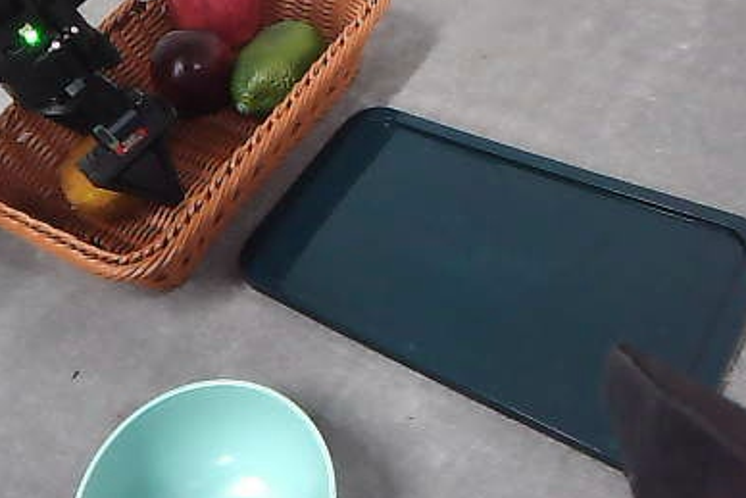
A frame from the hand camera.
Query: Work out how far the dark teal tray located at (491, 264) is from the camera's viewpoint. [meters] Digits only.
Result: 0.49
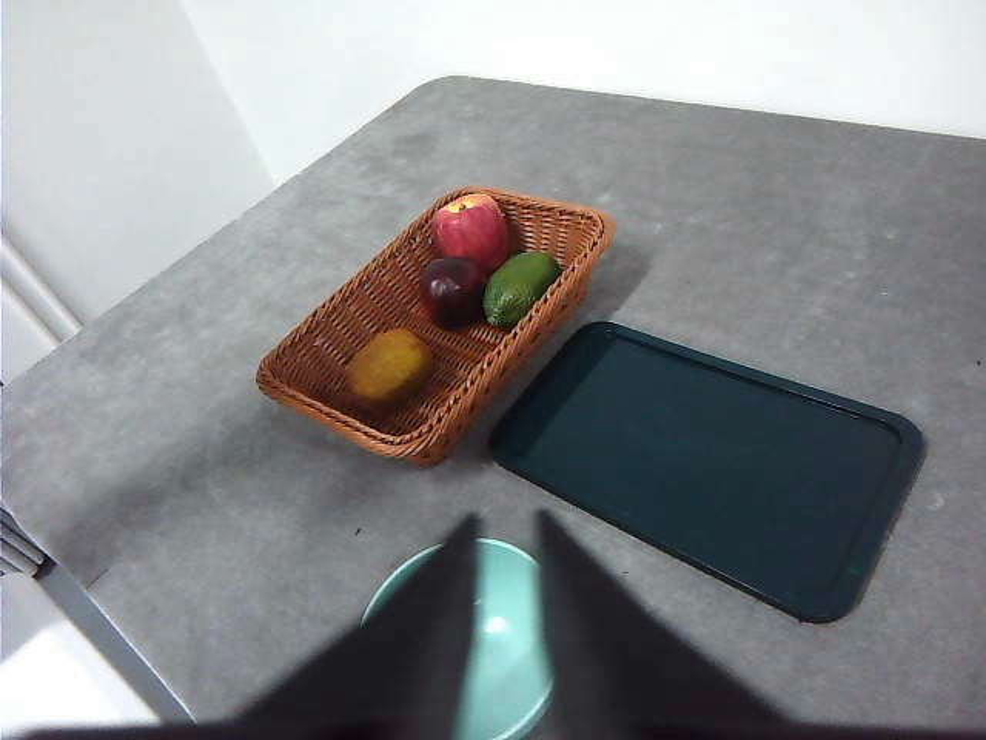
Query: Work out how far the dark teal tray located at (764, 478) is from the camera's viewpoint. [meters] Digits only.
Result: 0.46
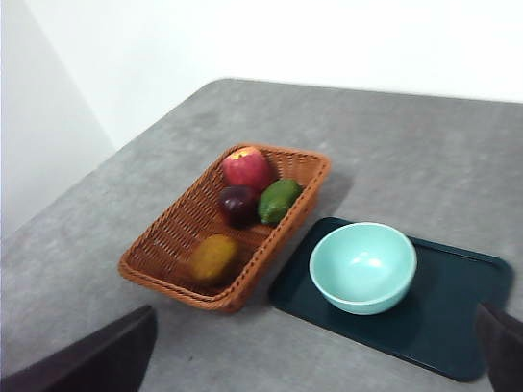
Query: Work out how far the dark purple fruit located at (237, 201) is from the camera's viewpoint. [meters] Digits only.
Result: 0.61
